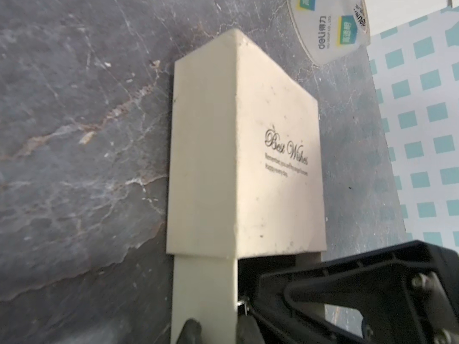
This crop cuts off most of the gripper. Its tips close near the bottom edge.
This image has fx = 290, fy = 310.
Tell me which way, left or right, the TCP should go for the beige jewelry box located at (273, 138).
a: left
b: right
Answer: b: right
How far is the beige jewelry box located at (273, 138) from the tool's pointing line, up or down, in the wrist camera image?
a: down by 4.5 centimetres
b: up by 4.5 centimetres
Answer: b: up by 4.5 centimetres
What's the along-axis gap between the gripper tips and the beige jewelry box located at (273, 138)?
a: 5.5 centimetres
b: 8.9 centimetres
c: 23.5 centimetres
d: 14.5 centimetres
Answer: a: 5.5 centimetres
